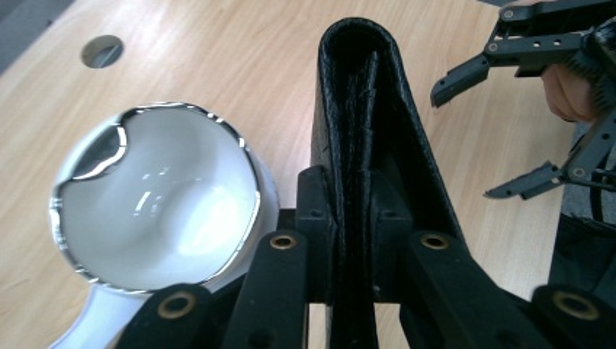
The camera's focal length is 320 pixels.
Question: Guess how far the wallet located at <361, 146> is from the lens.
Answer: Roughly 3.8 in.

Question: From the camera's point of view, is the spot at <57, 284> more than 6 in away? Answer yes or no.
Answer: Yes.

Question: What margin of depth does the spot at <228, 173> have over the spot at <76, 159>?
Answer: Roughly 3.4 in.

